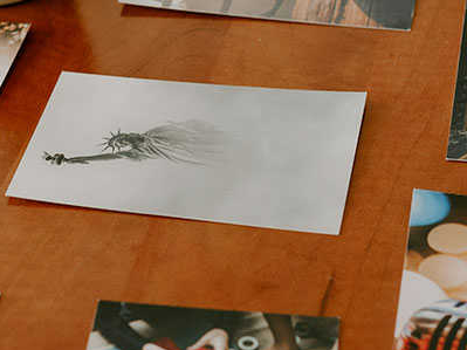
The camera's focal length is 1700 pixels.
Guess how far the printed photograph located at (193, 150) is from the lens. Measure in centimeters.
86.6 centimeters.
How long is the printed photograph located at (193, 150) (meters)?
0.164 meters.
